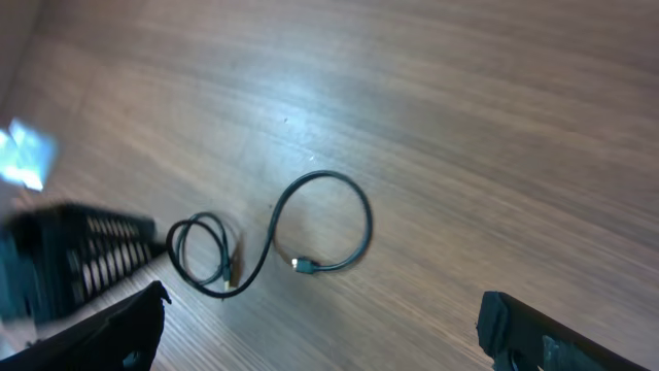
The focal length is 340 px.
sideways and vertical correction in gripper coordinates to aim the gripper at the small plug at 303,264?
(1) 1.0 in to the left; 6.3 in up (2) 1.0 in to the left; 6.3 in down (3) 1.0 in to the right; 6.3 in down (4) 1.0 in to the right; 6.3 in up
(2)
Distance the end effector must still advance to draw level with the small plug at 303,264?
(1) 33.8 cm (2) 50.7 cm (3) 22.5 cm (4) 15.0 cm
(3)
